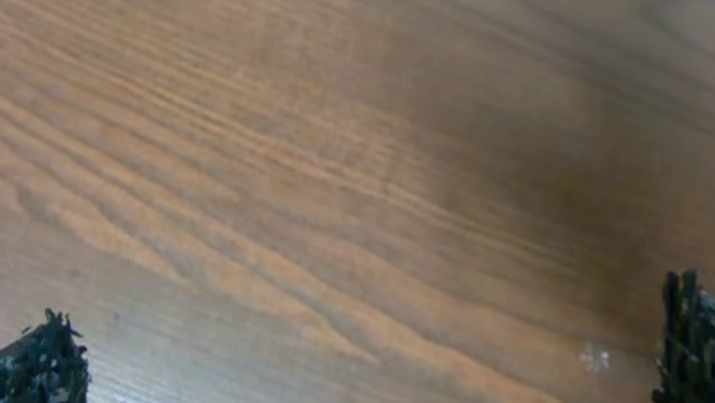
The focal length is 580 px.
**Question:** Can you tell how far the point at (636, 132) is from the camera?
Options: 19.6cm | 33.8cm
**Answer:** 33.8cm

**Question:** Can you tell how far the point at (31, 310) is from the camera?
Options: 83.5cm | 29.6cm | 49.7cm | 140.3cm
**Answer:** 29.6cm

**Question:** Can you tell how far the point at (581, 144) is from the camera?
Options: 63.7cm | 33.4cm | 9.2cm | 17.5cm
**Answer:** 33.4cm

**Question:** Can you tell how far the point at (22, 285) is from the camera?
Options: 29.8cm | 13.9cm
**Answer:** 29.8cm

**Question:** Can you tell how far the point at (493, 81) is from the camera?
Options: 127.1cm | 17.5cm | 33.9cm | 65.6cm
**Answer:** 33.9cm

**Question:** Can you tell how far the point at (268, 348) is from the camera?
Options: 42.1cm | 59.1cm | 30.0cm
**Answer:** 30.0cm

